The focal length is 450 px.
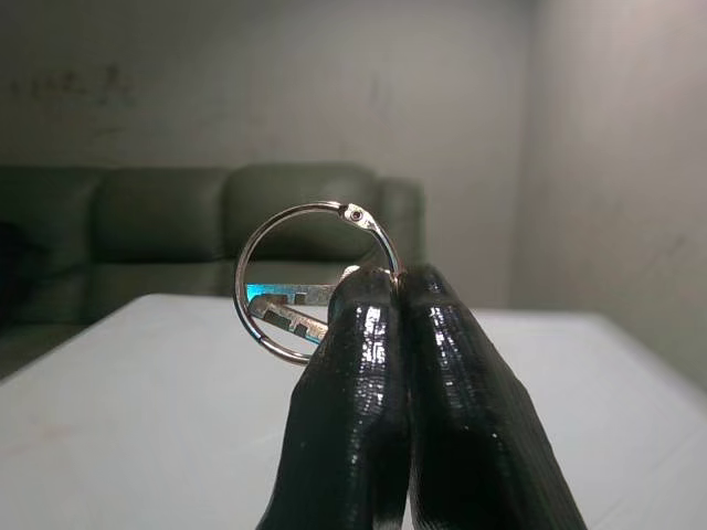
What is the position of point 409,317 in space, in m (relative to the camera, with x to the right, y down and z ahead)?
(0.010, 0.010, 0.078)

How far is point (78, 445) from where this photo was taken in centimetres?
38.7

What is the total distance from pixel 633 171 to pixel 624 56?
24.2 cm

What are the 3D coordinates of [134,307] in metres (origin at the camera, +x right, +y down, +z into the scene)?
(-0.399, 0.084, 0.815)

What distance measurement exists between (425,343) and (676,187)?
896mm

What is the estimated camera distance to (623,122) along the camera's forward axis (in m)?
0.887

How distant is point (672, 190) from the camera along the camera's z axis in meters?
0.770

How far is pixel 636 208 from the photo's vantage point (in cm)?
83.7

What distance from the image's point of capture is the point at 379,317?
7.3 centimetres

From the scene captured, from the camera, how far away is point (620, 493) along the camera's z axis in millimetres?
341

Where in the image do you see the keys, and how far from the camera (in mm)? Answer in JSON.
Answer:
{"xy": [289, 313], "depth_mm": 114}

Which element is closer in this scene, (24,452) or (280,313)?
(280,313)

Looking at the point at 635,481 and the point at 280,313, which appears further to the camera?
the point at 635,481

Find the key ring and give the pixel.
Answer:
(315,279)

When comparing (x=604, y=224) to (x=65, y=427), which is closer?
(x=65, y=427)

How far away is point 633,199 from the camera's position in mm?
848

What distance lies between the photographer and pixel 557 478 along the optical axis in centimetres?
6.3

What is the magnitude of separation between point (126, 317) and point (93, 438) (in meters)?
0.421

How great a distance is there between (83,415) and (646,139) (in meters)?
0.967
